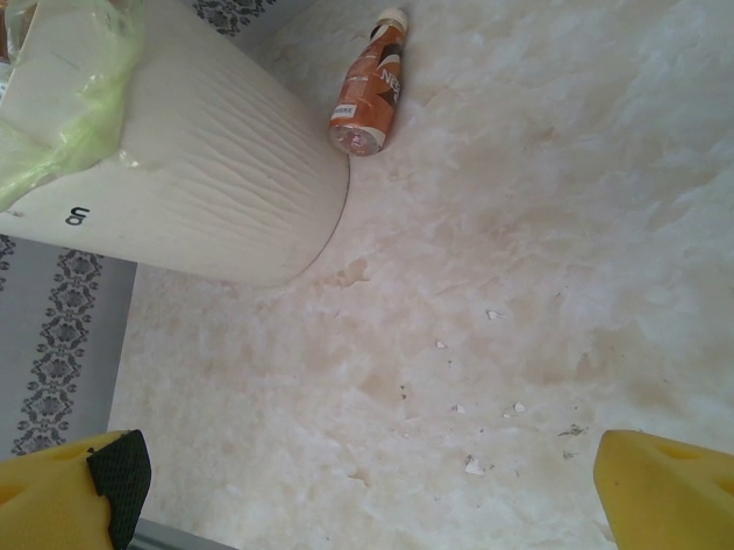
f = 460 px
What is the depth value of point column 528, row 369? Estimated at 0.330 m.
what is the distance from camera to point column 443, row 318 minus the distance to the yellowish bag @ column 104, row 111 Around 0.085 m, I think.
What's the camera's distance to point column 206, row 87? About 0.358 m from the camera.
How far into the scene is point column 554, row 294, counting from the camera? It's 0.333 m away.
Which object lies further away from the lens, point column 506, row 18 or point column 586, row 359? Point column 506, row 18 is further away.
